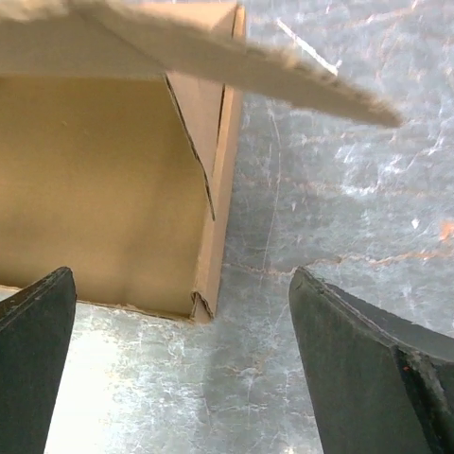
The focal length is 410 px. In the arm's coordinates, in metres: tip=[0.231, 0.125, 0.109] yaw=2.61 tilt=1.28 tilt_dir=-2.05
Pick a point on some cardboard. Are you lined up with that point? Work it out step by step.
Cardboard: at (22, 153)
Going straight down, the gripper lands at: (207, 320)
Gap right in the image ~ -0.139 m
Gap up in the image ~ 0.127 m
Image right, in the arm's axes = (cos(yaw), sin(yaw)) = (cos(2.61), sin(2.61)) = (-0.862, 0.507)
Image up, in the arm's axes = (-sin(yaw), cos(yaw)) = (-0.507, -0.862)
Move = gap right * image right + gap up * image up = -0.139 * (-0.862, 0.507) + 0.127 * (-0.507, -0.862) = (0.055, -0.180) m
Goal = tip + move = (0.231, 0.125) + (0.055, -0.180) = (0.286, -0.055) m
Length of the move = sqrt(0.055**2 + (-0.180)**2) = 0.188 m
Lined up (within 0.02 m)? 0.188 >= 0.02, so no
